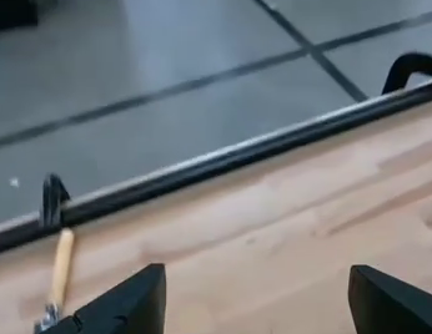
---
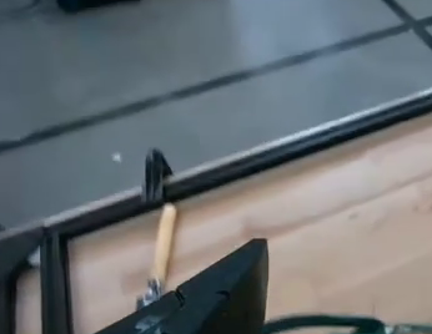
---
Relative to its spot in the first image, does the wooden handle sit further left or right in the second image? Right
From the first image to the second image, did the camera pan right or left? Left
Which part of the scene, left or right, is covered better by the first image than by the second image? Right
